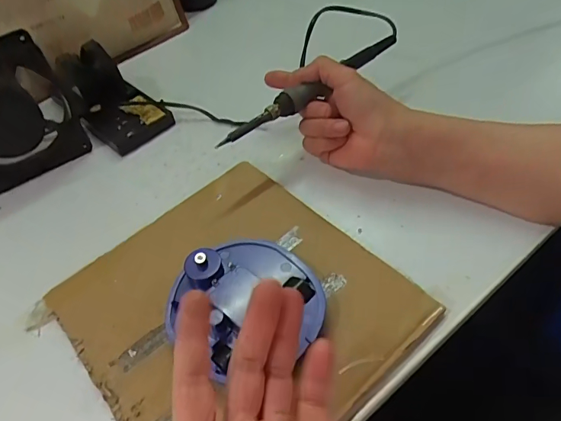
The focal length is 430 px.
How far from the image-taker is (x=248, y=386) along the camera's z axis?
0.206 m

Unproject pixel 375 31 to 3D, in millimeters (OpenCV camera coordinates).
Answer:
(102, -192, 483)

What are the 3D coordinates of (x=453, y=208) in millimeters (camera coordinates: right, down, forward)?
(145, -1, 370)

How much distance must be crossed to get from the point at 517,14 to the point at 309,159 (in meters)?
0.377

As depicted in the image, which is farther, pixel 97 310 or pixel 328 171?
pixel 328 171

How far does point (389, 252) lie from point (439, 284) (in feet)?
0.149

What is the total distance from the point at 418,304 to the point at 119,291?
0.747ft

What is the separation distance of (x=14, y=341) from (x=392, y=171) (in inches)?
13.23

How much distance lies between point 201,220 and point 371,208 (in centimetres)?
14.8

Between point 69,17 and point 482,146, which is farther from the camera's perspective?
point 69,17

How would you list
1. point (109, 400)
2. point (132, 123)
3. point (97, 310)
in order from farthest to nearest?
point (132, 123) > point (97, 310) > point (109, 400)

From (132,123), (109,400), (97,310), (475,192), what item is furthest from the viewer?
(132,123)

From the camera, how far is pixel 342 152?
0.388 meters

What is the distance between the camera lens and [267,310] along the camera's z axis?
210 millimetres

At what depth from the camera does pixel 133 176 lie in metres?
0.425

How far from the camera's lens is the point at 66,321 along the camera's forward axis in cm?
32.4

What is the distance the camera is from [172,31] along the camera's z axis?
0.603 m

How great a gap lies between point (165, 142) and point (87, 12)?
0.197 m

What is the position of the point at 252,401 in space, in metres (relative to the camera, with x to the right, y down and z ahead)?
(-0.013, 0.092, 0.204)

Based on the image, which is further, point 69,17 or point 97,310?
point 69,17

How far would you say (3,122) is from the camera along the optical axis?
40.5 centimetres

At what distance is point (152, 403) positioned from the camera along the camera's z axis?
0.280 meters

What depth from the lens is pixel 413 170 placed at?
37.2 cm
